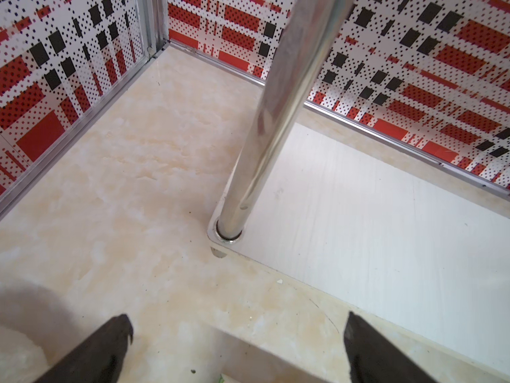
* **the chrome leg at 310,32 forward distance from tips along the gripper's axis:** 0.022 meters
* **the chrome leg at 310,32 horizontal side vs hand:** right
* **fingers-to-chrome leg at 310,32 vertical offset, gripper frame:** 0.099 meters up
